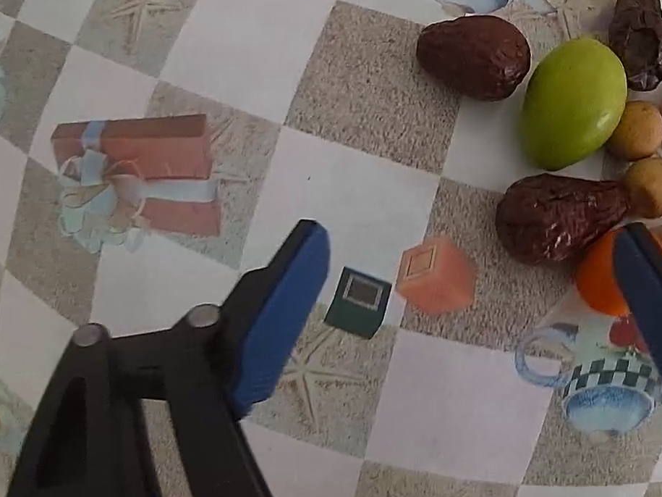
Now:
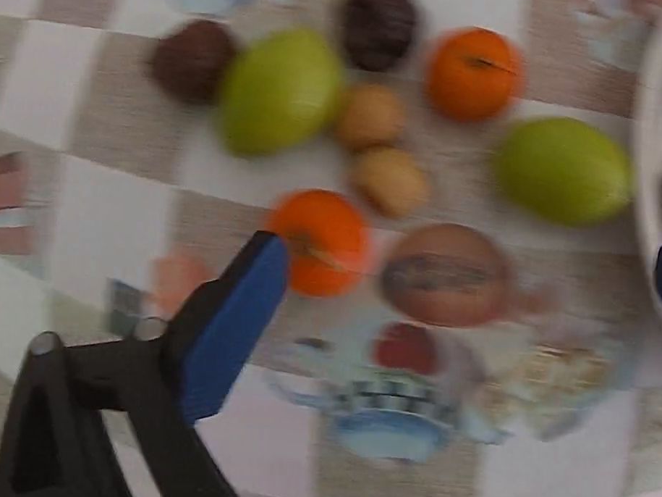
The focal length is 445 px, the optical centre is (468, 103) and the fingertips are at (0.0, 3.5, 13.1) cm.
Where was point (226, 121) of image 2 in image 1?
[524, 120]
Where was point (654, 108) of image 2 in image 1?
out of view
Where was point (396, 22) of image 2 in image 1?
out of view
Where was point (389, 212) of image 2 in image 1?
[653, 215]
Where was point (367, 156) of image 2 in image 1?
[645, 164]
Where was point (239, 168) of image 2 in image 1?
[514, 163]
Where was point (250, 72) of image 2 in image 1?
[564, 79]
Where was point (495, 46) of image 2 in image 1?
out of view
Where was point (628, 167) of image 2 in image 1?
out of view
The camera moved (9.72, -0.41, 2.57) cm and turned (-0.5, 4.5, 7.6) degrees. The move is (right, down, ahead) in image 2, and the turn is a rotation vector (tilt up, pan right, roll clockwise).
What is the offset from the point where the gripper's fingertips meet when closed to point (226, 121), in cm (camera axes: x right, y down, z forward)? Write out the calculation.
In image 1: (524, 120)
Lens distortion: too large to triangulate
Depth ≈ 14.2 cm
Right of the camera ≈ -8.6 cm
Down from the camera ≈ 0.6 cm
From the fingertips = (right, down, depth) - fingertips = (-8.6, 0.6, 14.2) - (0.0, 3.5, 13.1) = (-8.6, -2.9, 1.1) cm
If I closed now, would that point be between the fingertips? no
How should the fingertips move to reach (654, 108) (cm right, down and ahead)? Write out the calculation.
In image 1: out of view, so can't triangulate
Depth ≈ 16.4 cm
Right of the camera ≈ 7.3 cm
Down from the camera ≈ 0.2 cm
From the fingertips = (right, down, depth) - fingertips = (7.3, 0.2, 16.4) - (0.0, 3.5, 13.1) = (7.3, -3.3, 3.3) cm
If I closed now, would that point be between the fingertips? no
